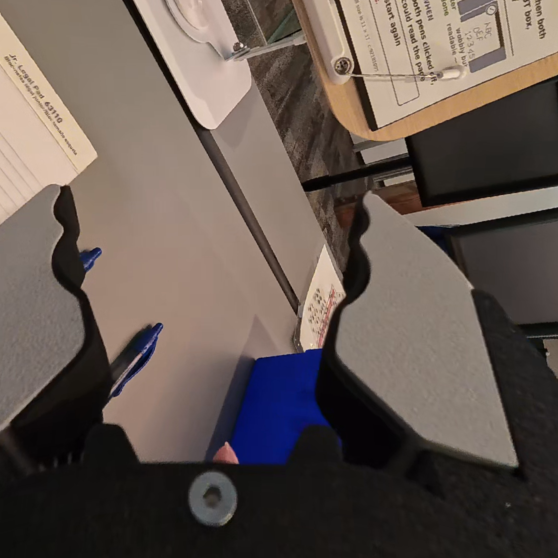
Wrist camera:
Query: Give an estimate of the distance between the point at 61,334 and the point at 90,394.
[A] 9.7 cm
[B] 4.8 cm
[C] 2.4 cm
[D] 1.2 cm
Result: [D] 1.2 cm
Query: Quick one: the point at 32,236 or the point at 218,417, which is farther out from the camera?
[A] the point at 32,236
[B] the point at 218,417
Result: [B] the point at 218,417
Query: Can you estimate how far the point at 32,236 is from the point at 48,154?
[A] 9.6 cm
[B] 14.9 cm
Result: [B] 14.9 cm
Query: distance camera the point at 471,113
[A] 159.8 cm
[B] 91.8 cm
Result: [B] 91.8 cm
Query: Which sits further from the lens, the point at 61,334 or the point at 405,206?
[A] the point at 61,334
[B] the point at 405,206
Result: [B] the point at 405,206
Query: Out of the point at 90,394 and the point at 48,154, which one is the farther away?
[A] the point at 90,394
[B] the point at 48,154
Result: [B] the point at 48,154
